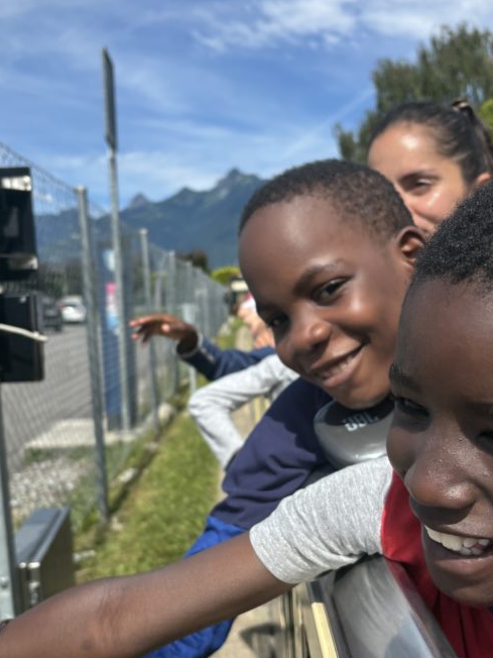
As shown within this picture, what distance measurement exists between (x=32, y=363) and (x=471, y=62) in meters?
34.6

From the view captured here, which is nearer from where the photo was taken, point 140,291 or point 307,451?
point 307,451

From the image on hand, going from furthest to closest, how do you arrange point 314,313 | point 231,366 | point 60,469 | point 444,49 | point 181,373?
point 444,49
point 181,373
point 60,469
point 231,366
point 314,313

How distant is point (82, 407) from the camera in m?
7.46

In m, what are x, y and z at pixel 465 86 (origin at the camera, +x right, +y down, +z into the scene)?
(8.89, -9.79, 34.42)

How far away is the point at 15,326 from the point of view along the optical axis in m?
2.58

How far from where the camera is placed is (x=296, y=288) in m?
1.78

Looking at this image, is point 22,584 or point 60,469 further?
point 60,469

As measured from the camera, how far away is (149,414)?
990 centimetres

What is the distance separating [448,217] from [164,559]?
414 cm

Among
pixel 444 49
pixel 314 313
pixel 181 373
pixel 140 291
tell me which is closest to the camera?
pixel 314 313

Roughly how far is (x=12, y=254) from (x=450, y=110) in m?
1.65

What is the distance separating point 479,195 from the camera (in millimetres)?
1092

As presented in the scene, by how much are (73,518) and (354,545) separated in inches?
180

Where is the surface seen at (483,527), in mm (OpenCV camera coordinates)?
(270, 226, 923)

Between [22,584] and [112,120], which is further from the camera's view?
[112,120]

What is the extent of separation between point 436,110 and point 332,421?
1.66 m

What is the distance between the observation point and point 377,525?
1.24 meters

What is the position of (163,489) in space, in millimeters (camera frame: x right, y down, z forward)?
(-675, 1312, 6683)

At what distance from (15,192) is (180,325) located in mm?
1323

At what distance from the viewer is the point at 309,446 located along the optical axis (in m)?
1.98

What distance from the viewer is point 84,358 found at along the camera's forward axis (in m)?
7.60

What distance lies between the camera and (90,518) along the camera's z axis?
5881mm
